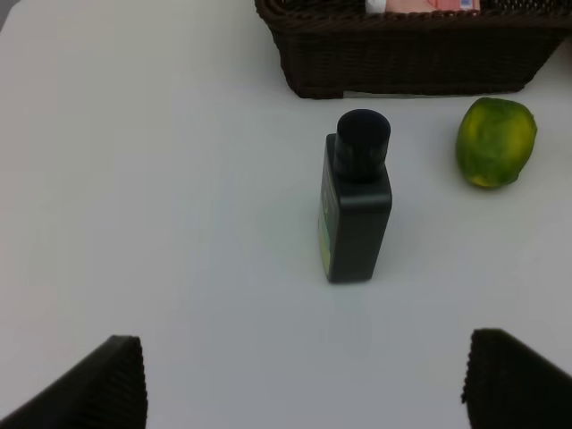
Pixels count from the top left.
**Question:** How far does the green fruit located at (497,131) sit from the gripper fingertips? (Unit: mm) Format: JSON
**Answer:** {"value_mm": 364}

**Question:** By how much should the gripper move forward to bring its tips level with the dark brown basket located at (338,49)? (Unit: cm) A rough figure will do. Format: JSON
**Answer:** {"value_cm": 39}

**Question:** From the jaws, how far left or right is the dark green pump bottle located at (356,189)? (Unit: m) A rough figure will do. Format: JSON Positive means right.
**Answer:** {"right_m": 0.04}

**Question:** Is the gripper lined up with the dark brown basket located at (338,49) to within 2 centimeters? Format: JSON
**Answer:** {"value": false}

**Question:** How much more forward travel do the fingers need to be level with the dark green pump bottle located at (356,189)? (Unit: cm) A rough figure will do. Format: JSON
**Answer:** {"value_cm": 21}

